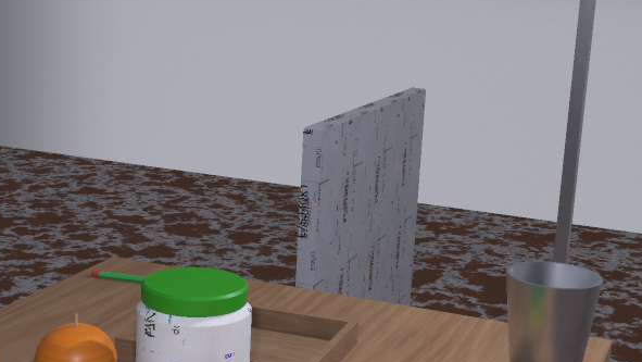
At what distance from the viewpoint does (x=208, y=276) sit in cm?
86.0

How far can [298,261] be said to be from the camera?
101.51 inches

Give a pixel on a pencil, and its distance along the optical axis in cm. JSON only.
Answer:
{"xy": [117, 276], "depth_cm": 119.2}

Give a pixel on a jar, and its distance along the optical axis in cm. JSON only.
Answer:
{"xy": [188, 338], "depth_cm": 81.2}

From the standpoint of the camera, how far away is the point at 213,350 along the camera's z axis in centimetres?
81.8

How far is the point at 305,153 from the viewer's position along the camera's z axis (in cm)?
252.4

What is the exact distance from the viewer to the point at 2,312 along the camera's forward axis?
42.52 inches

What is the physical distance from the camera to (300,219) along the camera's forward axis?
8.391 ft
